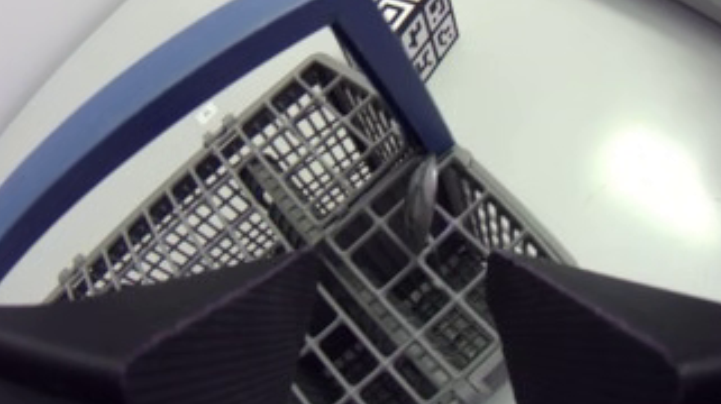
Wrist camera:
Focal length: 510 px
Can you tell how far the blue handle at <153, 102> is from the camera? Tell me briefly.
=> Depth: 9.6 centimeters.
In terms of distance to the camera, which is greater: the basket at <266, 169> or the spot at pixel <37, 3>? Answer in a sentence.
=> The spot at pixel <37, 3> is further.
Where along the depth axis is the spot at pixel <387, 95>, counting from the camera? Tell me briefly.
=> Depth: 14.5 centimeters.
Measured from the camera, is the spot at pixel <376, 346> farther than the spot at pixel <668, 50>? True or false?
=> False
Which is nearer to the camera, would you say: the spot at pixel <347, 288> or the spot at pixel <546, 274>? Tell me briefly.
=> Going with the spot at pixel <546, 274>.
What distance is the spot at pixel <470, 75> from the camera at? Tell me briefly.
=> 33.6 centimeters or so.
